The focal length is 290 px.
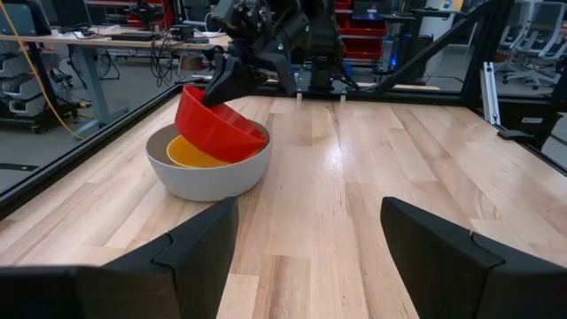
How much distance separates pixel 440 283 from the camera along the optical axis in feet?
0.24

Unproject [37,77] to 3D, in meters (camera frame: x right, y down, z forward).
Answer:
(-1.973, -0.669, 2.252)

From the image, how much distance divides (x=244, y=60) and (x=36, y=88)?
9.159 ft

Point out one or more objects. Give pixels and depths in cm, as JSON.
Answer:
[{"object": "grey bowl", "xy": [208, 174], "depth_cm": 31.4}, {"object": "red bowl", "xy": [220, 125], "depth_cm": 32.1}, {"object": "yellow bowl", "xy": [190, 154], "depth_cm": 36.9}]

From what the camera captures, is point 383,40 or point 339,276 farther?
point 383,40

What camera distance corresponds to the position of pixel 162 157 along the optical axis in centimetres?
36.8

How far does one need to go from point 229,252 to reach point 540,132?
90.3 cm

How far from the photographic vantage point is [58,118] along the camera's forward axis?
242.1 centimetres

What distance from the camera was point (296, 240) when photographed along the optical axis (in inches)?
11.76

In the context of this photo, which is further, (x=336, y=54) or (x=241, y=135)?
(x=336, y=54)

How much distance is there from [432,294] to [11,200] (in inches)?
17.01

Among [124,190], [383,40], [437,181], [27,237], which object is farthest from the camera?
[383,40]

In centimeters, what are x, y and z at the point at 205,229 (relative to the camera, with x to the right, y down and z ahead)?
(-2.2, 1.8, 7.7)

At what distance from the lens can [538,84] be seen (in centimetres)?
346.1

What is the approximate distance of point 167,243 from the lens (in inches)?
2.72

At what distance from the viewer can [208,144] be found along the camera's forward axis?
0.33 meters

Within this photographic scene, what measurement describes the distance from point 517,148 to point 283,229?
48.0cm

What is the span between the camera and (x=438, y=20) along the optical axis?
3354 mm
